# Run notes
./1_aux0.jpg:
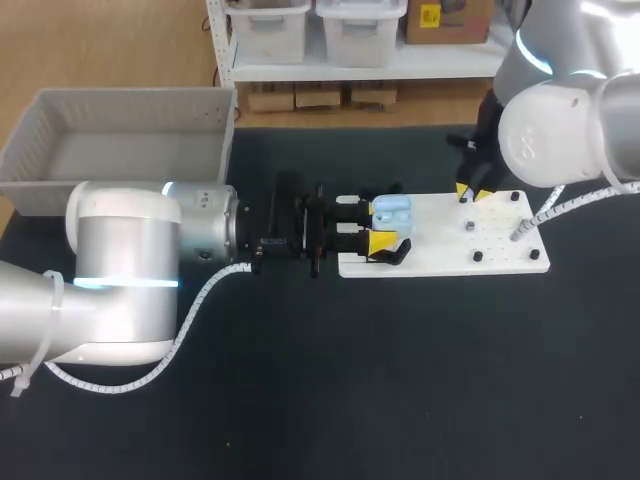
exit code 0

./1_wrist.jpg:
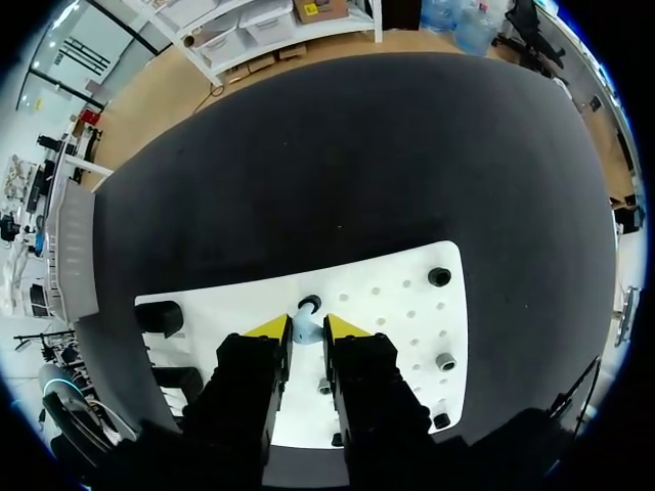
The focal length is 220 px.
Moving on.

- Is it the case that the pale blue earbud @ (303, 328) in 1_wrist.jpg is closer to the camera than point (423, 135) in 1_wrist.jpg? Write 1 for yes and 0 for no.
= 1
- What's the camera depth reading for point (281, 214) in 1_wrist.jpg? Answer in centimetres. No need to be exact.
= 15
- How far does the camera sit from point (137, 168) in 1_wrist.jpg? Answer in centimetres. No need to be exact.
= 20
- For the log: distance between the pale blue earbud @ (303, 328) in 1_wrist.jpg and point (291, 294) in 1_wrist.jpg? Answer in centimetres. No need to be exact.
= 4
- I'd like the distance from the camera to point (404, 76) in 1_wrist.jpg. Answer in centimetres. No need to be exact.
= 14
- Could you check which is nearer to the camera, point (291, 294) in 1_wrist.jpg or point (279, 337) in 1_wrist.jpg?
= point (279, 337) in 1_wrist.jpg
